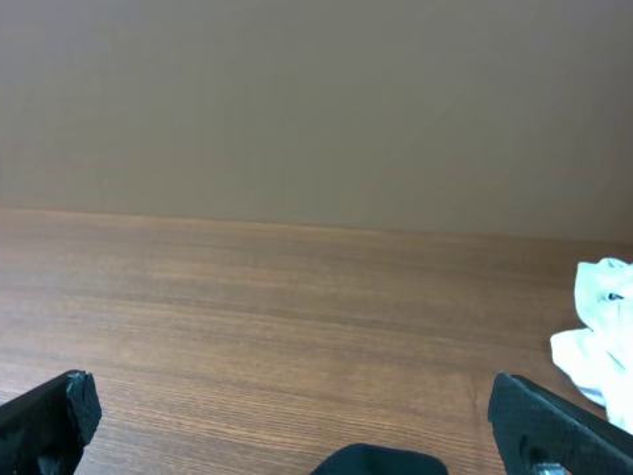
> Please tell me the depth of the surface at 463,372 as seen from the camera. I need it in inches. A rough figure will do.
14 inches
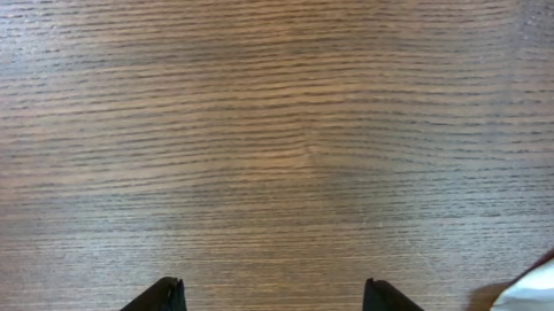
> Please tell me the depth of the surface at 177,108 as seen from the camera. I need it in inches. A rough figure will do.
6 inches
